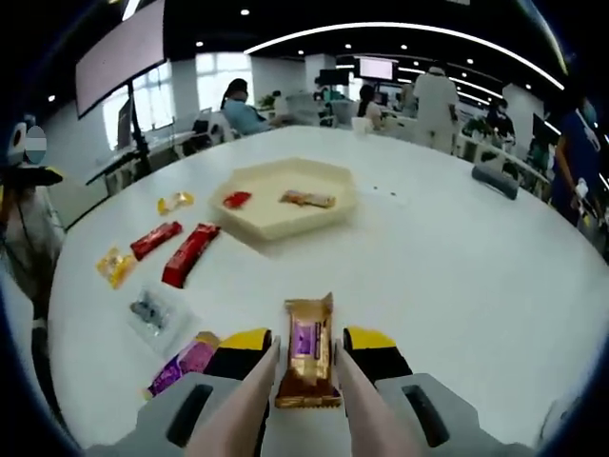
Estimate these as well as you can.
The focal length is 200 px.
<question>Between the spot at (183,364) and the spot at (254,92), which is further from where the shot was taken?</question>
<answer>the spot at (254,92)</answer>
<question>In this picture, how far from the camera is the spot at (271,265)?</question>
<answer>around 19.8 cm</answer>
<question>What is the distance between the camera and the spot at (186,249)?</question>
<answer>around 19.6 cm</answer>
<question>What's the distance from my viewpoint to the spot at (152,141)?</question>
<answer>around 185.6 cm</answer>
